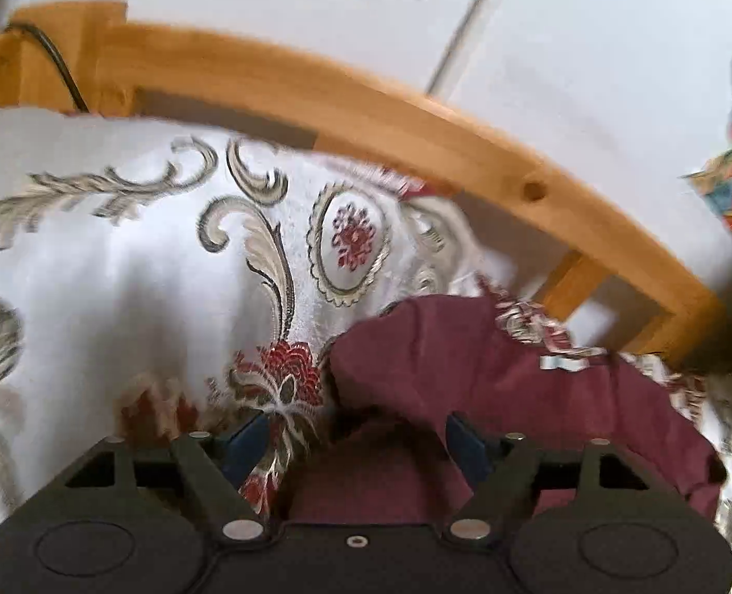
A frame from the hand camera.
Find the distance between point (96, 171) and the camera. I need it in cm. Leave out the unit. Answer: 14
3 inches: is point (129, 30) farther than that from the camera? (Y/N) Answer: Y.
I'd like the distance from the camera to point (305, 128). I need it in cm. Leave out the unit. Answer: 27
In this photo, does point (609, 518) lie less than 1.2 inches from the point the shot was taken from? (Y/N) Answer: N.
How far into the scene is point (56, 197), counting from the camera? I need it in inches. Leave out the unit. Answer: 5
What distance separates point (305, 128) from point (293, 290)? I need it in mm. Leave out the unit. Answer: 138
